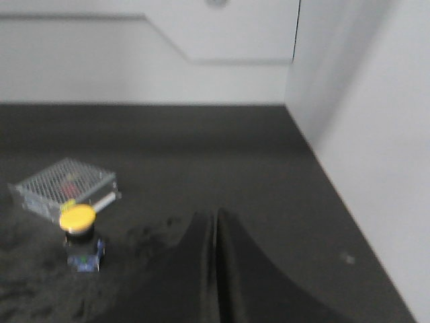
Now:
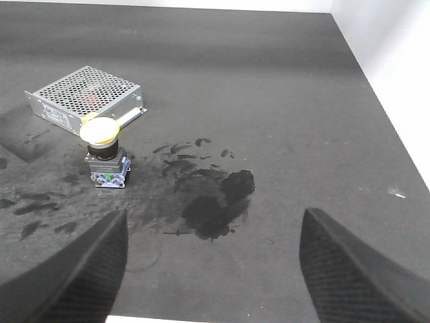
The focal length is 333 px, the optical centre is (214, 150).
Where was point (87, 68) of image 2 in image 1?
[66, 161]
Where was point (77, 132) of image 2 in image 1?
[56, 220]
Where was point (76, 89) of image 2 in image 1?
[56, 179]
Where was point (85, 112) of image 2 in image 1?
[64, 201]
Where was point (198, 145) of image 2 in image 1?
[169, 225]
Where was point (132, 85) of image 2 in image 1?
[107, 174]
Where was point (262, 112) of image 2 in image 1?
[226, 191]
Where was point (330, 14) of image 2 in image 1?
[283, 107]
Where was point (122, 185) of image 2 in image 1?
[97, 267]
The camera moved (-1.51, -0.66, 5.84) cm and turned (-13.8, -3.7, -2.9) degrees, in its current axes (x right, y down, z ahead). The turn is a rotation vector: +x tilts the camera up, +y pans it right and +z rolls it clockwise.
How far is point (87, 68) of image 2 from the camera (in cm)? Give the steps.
In image 1: (66, 161)
Lens distortion: small
With the camera's turn undone = (66, 161) rotated by (13.8, 3.7, 2.9) degrees = (90, 74)
Parallax in y = 74 − 68 = 6 px, too small to triangulate
Depth ≈ 50.4 cm
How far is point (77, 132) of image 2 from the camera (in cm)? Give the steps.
In image 1: (56, 220)
Lens distortion: small
With the camera's turn undone = (56, 220) rotated by (13.8, 3.7, 2.9) degrees = (83, 131)
Parallax in x = 83 − 77 = 6 px, too small to triangulate
Depth ≈ 44.0 cm
